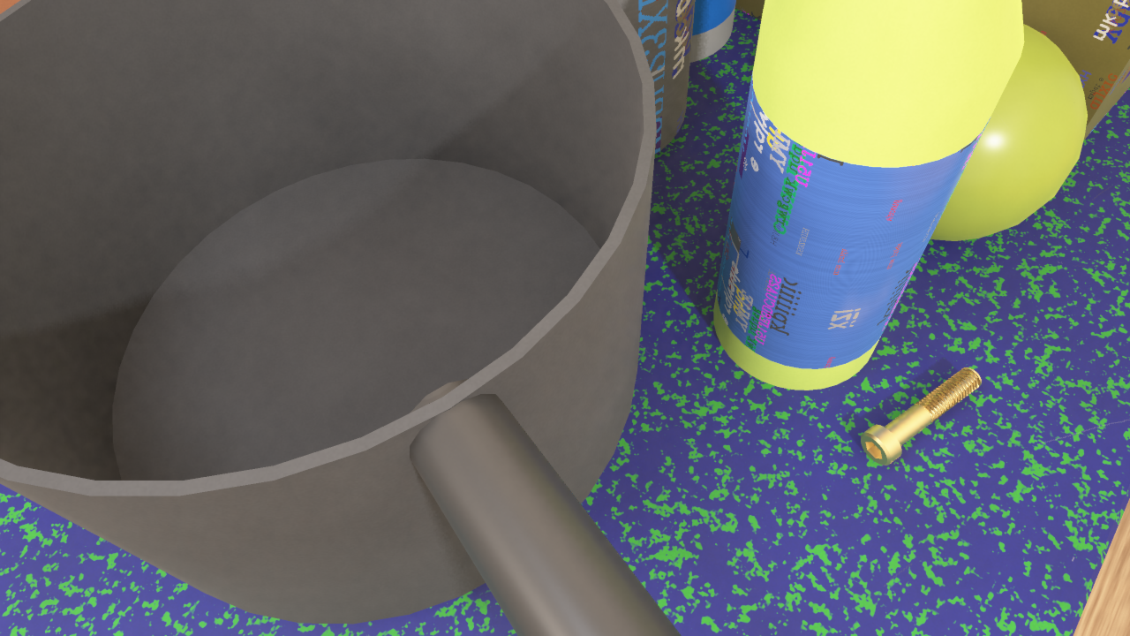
the bolt at (917, 417) observed depth	263 mm
the spot at pixel (781, 477) observed depth	265 mm
the spot at pixel (452, 389) observed depth	160 mm
the spot at pixel (282, 358) observed depth	297 mm
